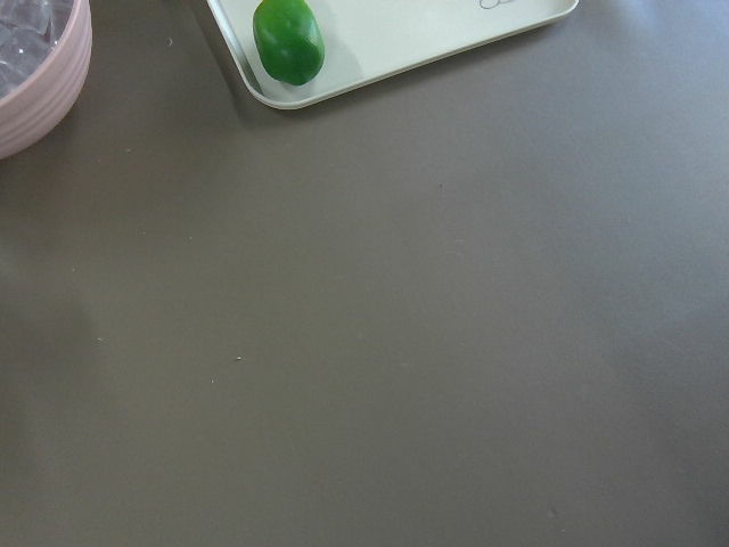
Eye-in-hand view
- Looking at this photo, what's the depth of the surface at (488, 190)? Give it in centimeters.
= 40.8
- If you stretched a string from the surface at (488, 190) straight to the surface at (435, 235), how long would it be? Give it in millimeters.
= 57
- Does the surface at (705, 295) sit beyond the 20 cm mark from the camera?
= yes
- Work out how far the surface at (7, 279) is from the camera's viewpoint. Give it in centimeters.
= 34.9
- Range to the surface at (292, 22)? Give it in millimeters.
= 372
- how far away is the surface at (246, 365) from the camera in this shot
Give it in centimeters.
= 35.2
